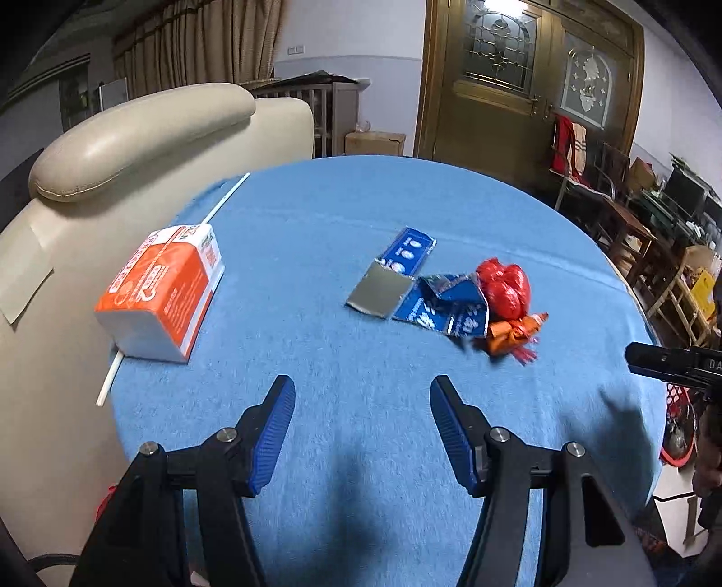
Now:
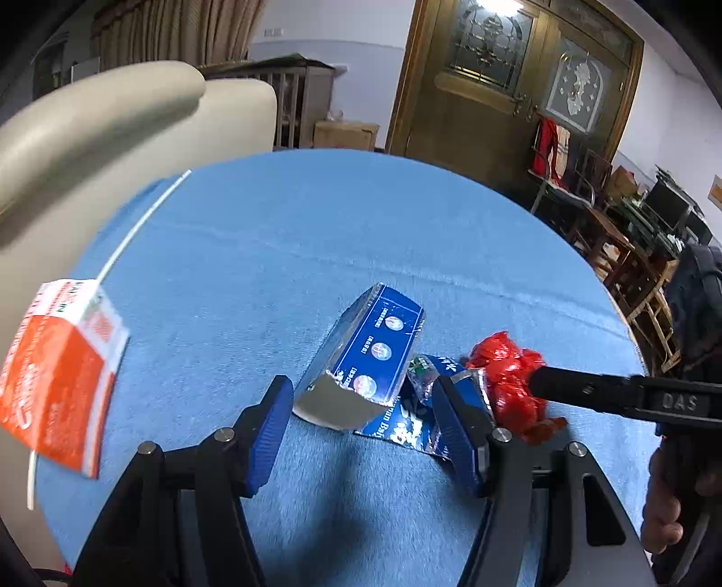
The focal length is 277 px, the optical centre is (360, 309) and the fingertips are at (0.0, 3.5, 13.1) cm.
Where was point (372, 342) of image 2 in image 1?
[401, 251]
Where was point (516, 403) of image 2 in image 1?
[502, 294]
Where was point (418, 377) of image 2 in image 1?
[434, 283]
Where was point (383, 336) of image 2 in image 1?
[409, 248]
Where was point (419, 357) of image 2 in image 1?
[435, 275]
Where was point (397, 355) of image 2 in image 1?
[417, 257]
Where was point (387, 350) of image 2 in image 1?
[411, 254]
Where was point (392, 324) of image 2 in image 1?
[414, 244]
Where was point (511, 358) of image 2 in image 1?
[498, 269]
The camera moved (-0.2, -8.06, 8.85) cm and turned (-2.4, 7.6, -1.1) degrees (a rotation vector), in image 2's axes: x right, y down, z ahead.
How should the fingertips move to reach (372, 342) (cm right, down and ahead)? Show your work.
In image 1: (401, 251)
Lens distortion: small
With the camera's turn undone = (401, 251) rotated by (2.4, -7.6, 1.1) degrees = (365, 240)
Shift in y = 240 - 342 = -102 px
Pixels from centre = 240 - 309 = -69 px
Depth = (focal length * move down - pixels from centre * move ahead) / shift = (277 * (-8.06) - (-69) * 8.85) / (-102) = (-2232.62 - (-610.65)) / (-102) = -1621.97 / (-102) = 15.9 cm
Right of the camera = (x - centre x) * depth / focal length = (372 - 360) * 15.9 / 277 = 0.7 cm
Down from the camera = (y - centre y) * depth / focal length = (342 - 309) * 15.9 / 277 = 1.9 cm
Offset = (right, down, depth) - fingertips = (0.7, 1.9, 15.9) - (0.0, 3.5, 13.1) = (0.7, -1.6, 2.8) cm
Between the fingers? no
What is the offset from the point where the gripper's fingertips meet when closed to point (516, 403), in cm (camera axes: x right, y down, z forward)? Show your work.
In image 1: (502, 294)
Lens distortion: too large to triangulate
Depth by eye: about 14.8 cm
Right of the camera: about 9.8 cm
Down from the camera: about 5.9 cm
Offset = (right, down, depth) - fingertips = (9.8, 5.9, 14.8) - (0.0, 3.5, 13.1) = (9.8, 2.4, 1.7) cm
Between the fingers? no
